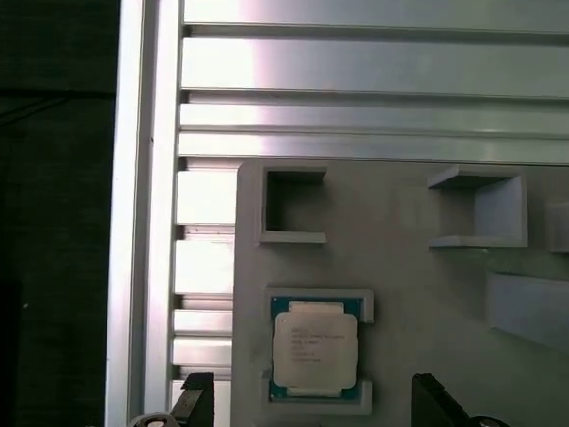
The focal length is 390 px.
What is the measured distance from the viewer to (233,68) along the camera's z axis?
0.23 metres

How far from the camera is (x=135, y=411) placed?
21.9 cm

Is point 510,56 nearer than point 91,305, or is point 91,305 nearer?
point 510,56

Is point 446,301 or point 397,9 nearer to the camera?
point 446,301

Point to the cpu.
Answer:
(315,346)

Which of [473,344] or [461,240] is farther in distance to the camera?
[473,344]

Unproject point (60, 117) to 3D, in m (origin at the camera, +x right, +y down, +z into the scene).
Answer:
(-0.629, -0.269, 1.105)

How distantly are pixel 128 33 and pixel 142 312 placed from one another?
0.17 meters

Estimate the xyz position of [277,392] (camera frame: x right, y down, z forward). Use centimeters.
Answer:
(-0.4, 9.4, 20.0)

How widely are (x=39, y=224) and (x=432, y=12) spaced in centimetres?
114.5

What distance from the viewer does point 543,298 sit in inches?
6.72

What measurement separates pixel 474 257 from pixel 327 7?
17.0cm

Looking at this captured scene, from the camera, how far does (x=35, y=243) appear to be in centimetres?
107.0

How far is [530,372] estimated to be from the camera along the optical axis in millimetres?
212

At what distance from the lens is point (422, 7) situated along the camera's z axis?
23.6cm

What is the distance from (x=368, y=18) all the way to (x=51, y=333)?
3.753 feet

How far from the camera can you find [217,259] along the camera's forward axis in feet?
0.74

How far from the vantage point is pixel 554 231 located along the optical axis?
215mm
